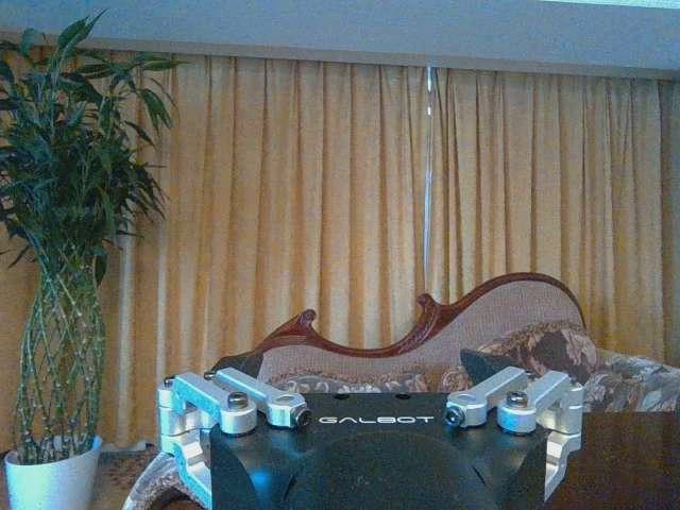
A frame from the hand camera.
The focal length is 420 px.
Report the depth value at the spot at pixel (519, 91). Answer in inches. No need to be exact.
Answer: About 104 in
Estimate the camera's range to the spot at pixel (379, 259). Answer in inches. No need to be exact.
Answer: About 98 in
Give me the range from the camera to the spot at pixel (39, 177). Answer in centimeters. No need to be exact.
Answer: About 158 cm
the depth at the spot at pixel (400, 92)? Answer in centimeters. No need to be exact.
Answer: About 254 cm
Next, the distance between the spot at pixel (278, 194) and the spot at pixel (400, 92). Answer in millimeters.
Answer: About 968 mm
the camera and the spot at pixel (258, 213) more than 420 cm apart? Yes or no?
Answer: No
